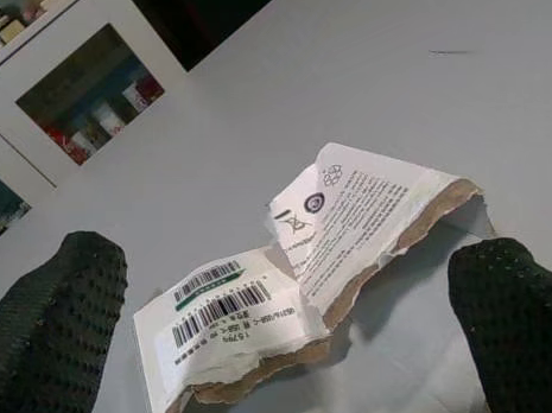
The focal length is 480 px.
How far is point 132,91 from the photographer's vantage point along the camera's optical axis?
37.70 inches

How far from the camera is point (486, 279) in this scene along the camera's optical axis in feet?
0.294

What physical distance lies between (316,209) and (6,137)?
883 millimetres

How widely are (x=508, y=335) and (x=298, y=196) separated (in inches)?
4.12

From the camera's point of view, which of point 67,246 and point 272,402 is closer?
point 67,246

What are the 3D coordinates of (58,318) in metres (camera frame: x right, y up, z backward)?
(-0.032, -0.017, -0.070)

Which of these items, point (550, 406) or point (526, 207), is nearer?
point (550, 406)

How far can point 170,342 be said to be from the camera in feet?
0.467

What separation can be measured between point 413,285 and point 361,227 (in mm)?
23

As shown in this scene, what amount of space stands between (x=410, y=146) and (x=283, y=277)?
8.5 centimetres

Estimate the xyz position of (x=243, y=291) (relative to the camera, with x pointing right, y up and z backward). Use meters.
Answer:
(-0.010, -0.027, -0.151)

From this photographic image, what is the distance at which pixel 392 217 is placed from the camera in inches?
5.38

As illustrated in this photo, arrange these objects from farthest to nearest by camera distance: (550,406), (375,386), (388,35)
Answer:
(388,35) > (375,386) > (550,406)

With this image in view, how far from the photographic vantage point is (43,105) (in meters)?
0.895

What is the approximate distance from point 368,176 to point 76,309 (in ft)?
0.347

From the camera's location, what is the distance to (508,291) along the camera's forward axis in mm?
82

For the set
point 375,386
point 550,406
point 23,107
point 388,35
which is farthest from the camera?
point 23,107

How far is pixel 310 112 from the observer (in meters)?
0.289

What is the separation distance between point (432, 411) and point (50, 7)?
95.5 centimetres

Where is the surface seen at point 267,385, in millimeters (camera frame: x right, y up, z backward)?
(-3, -54, -145)

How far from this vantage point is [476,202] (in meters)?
0.139

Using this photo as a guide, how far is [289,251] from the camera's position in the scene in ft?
0.540

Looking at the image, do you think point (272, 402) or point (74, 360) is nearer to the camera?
point (74, 360)
